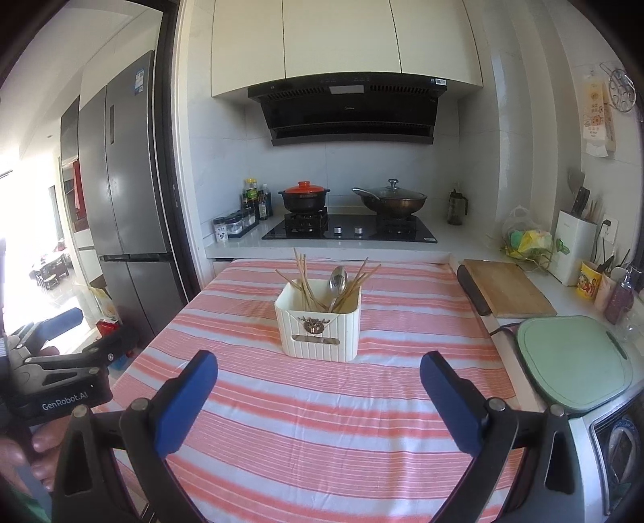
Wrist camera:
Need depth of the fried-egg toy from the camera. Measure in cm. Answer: Fried-egg toy not visible.
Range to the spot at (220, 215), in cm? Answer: 113.4
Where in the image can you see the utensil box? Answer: (320, 328)
